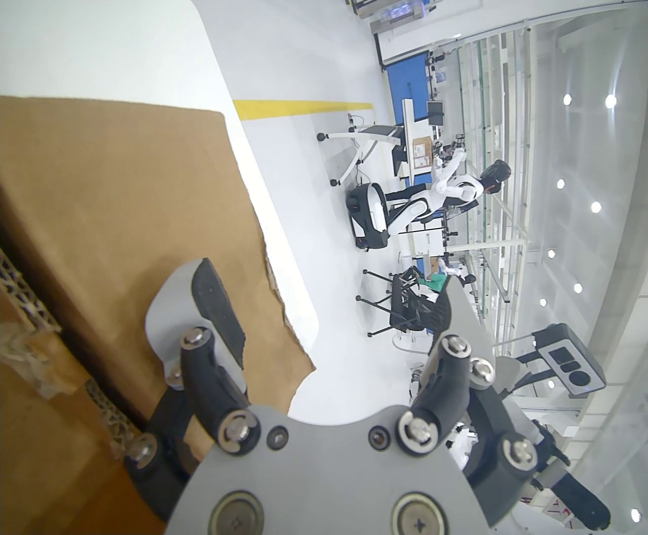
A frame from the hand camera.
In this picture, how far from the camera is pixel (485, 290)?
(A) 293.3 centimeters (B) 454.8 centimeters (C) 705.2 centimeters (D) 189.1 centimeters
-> (C)
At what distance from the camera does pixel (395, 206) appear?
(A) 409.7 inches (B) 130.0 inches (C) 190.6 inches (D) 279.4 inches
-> (B)
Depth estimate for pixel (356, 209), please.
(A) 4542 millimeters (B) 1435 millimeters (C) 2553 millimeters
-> (C)
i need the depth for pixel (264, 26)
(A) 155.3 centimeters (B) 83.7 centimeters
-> (A)
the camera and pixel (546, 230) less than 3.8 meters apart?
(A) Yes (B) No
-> (B)
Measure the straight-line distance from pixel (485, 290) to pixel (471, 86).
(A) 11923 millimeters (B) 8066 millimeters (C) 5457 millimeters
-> (C)
